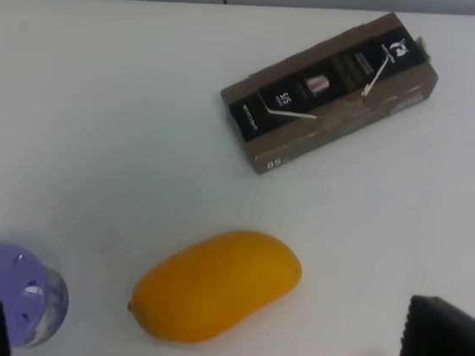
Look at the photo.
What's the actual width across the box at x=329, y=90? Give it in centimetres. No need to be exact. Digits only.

7

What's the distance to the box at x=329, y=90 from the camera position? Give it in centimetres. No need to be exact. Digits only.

38

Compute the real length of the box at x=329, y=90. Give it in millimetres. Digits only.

147

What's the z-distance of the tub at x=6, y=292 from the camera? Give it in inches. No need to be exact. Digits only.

14

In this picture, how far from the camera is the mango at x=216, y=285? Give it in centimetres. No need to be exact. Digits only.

34

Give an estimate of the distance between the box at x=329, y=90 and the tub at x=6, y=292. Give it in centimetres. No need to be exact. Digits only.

27

